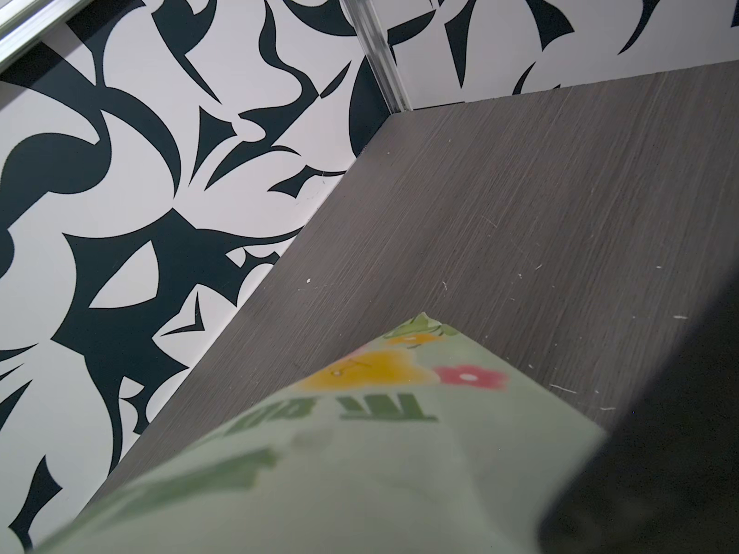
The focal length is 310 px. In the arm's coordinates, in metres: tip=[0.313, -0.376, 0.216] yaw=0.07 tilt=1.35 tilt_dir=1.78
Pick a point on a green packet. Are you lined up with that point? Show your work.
Green packet: pixel (414, 451)
Where the gripper would land if lowered vertically: (481, 547)
Gap right in the image: about 0.010 m (as if seen from straight overhead; perspective puts the point's pixel left of the landing spot)
Gap up in the image: about 0.011 m
Image right, in the arm's axes = (cos(yaw), sin(yaw)) = (cos(0.07), sin(0.07)) = (0.998, 0.070)
Image up, in the arm's axes = (-sin(yaw), cos(yaw)) = (-0.070, 0.998)
Move = gap right * image right + gap up * image up = 0.010 * (0.998, 0.070) + 0.011 * (-0.070, 0.998) = (0.009, 0.012) m
New position = tip + move = (0.313, -0.376) + (0.009, 0.012) = (0.322, -0.364) m
Length of the move = sqrt(0.009^2 + 0.012^2) = 0.015 m
Lined up (within 0.02 m)? 0.015 < 0.02, so yes
